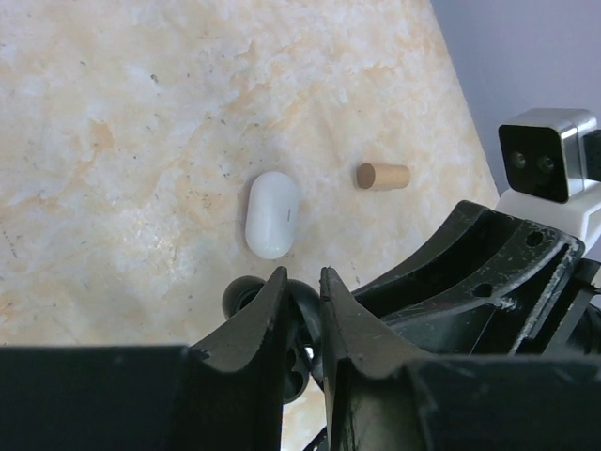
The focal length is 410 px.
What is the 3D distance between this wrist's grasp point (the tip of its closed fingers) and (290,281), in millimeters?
21

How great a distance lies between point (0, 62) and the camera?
23.2 centimetres

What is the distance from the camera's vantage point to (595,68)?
1.501ft

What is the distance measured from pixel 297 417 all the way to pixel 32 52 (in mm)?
313

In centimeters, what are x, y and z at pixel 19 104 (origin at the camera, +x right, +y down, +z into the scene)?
(-16.3, -7.0, 23.5)

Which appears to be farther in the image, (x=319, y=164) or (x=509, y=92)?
(x=509, y=92)

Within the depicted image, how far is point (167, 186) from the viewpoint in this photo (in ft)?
0.925

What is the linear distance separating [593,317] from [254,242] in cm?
21.2

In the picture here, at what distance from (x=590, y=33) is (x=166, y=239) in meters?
0.503

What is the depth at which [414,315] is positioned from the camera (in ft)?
0.571

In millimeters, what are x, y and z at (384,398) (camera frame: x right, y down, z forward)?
(10, 20, 46)

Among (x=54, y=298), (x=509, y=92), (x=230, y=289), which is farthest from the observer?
(x=509, y=92)

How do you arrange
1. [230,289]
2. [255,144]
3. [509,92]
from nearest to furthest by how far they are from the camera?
[230,289], [255,144], [509,92]

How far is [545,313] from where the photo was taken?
0.176 metres

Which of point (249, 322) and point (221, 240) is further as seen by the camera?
point (221, 240)

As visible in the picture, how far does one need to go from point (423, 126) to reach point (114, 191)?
34.1 cm

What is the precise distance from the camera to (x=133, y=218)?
10.51 inches

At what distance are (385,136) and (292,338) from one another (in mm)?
303

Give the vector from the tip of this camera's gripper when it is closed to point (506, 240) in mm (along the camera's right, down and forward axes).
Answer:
(102, -12, 54)

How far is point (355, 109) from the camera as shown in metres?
0.398

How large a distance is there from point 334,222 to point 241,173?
100 millimetres

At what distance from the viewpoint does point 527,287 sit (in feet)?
0.582

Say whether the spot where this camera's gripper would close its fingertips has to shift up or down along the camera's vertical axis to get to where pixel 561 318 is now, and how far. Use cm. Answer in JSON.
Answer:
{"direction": "down", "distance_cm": 2.2}

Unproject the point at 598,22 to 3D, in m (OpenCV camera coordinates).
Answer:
(0.328, -0.224, 0.437)

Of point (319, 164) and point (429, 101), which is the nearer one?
point (319, 164)

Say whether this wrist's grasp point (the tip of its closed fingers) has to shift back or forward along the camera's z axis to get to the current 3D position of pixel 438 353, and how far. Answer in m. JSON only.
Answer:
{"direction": "forward", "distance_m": 0.037}

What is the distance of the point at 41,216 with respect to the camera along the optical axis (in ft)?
0.776
